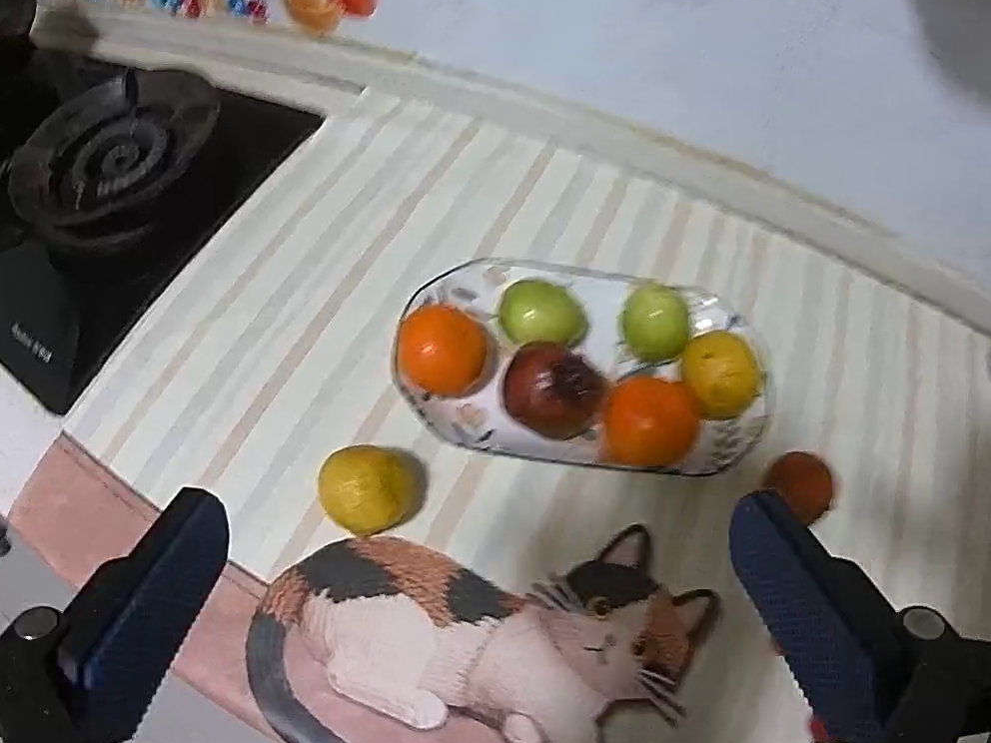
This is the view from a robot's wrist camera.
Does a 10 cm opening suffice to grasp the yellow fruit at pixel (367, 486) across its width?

yep

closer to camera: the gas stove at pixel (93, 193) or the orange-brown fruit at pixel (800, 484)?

the orange-brown fruit

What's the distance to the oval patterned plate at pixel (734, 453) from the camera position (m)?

approximately 0.387 m

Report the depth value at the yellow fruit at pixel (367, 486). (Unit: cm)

approximately 34.5 cm

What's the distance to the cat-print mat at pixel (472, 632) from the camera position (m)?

approximately 0.344 m

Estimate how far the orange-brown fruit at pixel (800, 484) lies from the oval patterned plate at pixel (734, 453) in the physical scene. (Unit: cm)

approximately 5.3 cm

